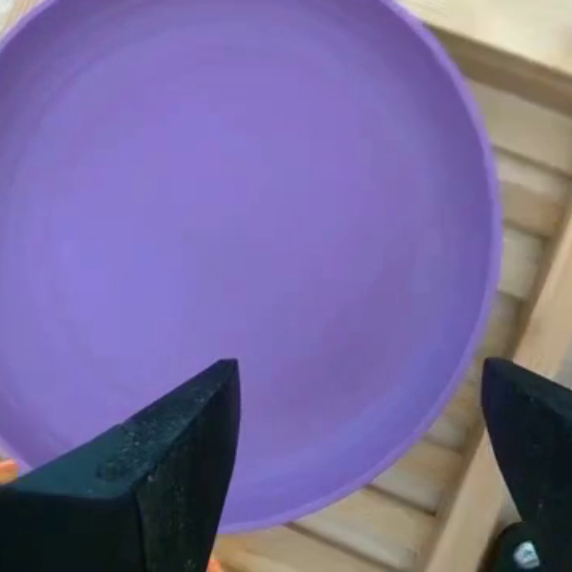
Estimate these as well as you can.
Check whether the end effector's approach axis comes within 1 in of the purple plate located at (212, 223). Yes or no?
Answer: No.
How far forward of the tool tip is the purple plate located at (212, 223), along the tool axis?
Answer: Roughly 100 mm.
